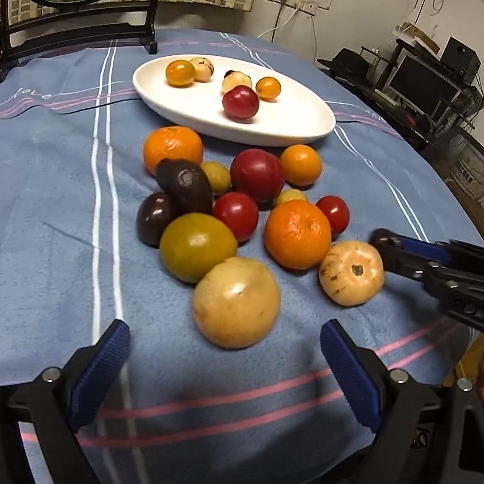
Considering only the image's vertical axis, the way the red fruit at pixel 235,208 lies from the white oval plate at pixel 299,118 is down.
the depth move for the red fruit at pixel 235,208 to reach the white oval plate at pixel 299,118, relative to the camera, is farther
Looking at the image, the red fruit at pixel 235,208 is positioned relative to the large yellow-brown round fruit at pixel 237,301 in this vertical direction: up.
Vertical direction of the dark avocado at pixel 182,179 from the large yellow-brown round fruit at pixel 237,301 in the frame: up
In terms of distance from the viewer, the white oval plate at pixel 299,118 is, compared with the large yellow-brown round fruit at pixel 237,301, farther.
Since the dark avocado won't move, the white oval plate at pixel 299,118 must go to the left in the image to meet it.
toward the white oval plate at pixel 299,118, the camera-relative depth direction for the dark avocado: farther
